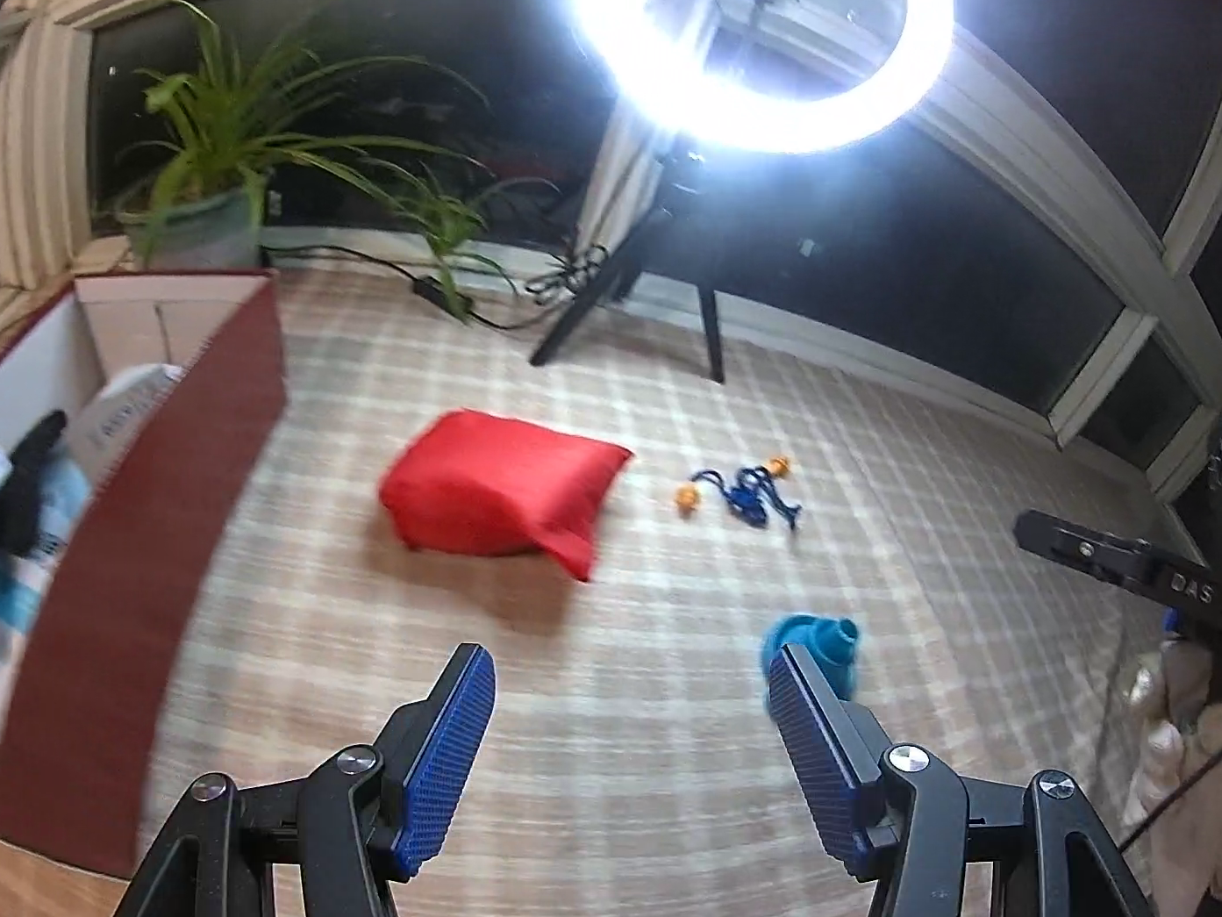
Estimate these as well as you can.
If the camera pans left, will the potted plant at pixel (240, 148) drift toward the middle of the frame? yes
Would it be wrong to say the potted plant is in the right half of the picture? yes
